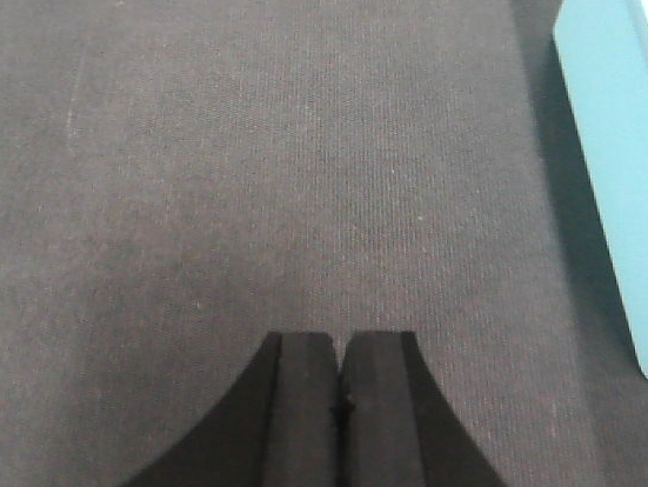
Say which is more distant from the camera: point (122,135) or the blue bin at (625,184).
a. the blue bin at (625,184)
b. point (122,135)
b. point (122,135)
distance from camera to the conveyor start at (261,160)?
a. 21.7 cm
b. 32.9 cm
b. 32.9 cm
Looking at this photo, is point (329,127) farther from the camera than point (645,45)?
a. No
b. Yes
b. Yes
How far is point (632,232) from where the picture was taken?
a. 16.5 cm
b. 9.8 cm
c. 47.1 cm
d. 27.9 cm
d. 27.9 cm
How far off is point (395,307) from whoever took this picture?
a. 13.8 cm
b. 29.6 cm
b. 29.6 cm
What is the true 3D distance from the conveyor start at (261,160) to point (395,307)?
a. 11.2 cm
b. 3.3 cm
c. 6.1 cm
a. 11.2 cm
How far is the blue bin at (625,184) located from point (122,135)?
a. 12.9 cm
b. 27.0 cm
b. 27.0 cm
